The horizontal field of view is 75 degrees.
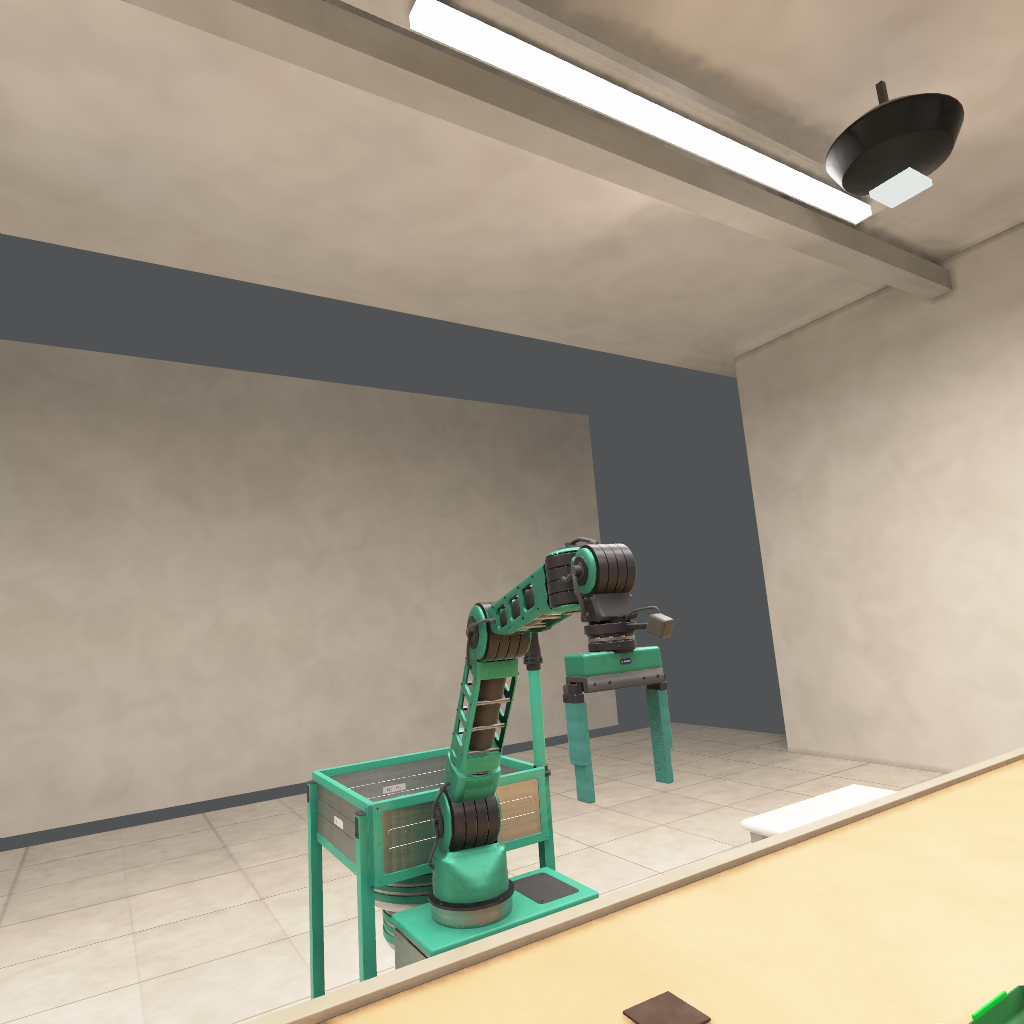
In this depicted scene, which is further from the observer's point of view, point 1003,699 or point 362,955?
point 1003,699

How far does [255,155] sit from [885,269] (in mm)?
4244

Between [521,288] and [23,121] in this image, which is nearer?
[23,121]

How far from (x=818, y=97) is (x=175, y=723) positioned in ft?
22.075

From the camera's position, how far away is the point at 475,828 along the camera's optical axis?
1.357 meters

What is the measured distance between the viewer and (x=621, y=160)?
11.273ft

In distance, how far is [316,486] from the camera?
7149 millimetres

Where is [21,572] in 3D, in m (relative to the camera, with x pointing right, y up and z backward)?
(-4.188, -0.517, -5.676)

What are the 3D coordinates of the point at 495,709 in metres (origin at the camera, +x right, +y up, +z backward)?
(-0.032, -0.385, -1.296)

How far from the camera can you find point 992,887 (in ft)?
4.281

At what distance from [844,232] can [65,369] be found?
658.4 centimetres

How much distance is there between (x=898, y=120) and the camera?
2.773m

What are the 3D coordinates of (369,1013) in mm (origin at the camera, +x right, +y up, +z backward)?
(-221, -777, -1030)

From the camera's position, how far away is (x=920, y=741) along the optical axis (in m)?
5.290

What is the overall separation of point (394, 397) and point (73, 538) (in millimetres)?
3539

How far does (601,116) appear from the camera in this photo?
348.8 cm

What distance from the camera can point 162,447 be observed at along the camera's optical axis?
6430 mm

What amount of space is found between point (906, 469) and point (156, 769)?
693.6 cm

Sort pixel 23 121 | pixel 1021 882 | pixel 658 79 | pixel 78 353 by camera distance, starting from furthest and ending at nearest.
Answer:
pixel 78 353
pixel 23 121
pixel 658 79
pixel 1021 882

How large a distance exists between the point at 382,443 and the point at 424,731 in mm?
3255

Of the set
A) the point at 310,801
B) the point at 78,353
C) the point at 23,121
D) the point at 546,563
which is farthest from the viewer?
the point at 78,353

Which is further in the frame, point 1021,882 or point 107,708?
point 107,708

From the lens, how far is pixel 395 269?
188.89 inches
